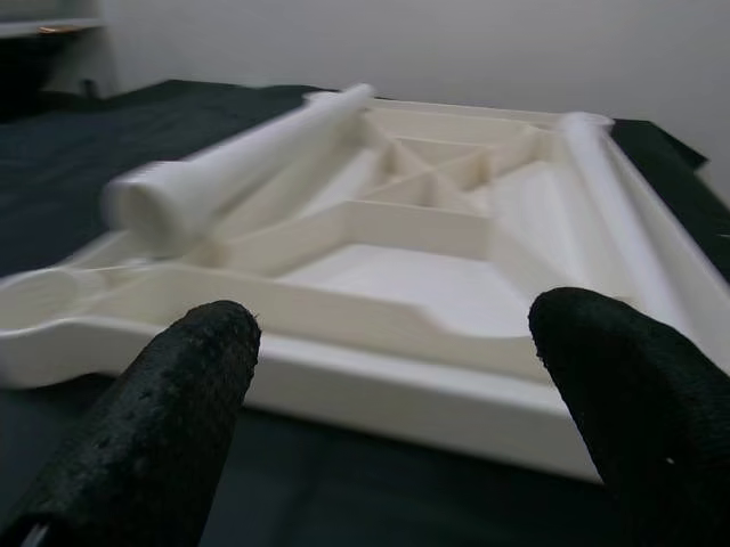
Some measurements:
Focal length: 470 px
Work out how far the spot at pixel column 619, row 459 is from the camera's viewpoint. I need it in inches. 2.8 in.
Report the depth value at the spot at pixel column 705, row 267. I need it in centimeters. 20.1 cm.
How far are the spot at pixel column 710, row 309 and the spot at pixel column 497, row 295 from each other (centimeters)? 10.1 cm.
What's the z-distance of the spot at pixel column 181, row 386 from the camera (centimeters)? 6.7 cm.
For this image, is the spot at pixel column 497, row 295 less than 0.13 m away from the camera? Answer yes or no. No.
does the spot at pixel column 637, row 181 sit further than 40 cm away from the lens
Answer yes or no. No.
